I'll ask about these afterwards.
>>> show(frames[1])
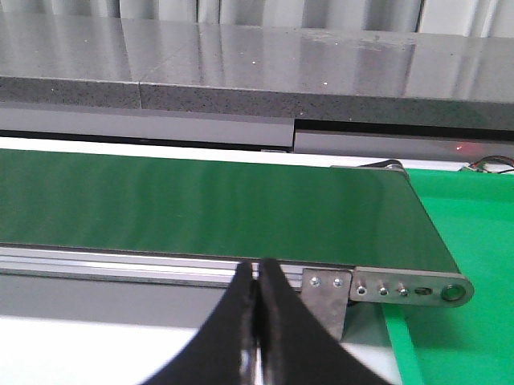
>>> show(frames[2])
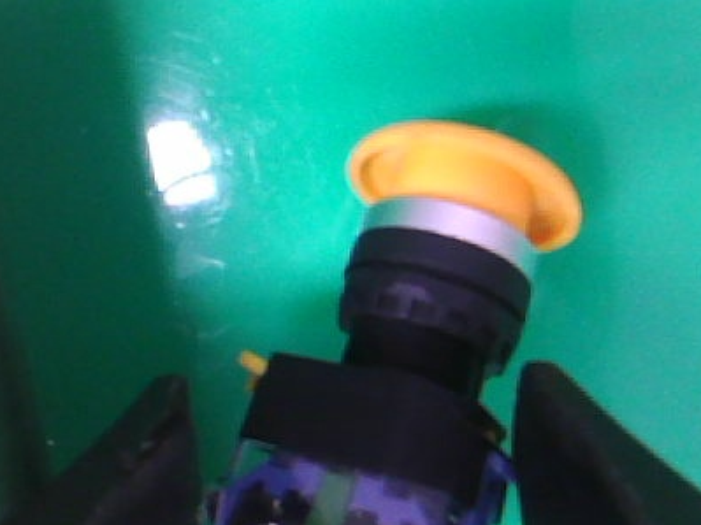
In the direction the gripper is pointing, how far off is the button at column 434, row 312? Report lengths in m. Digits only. 0.008
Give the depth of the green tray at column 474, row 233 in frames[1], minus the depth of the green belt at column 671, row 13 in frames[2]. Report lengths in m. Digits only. 0.257
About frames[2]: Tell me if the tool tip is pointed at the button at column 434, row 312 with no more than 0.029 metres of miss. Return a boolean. True
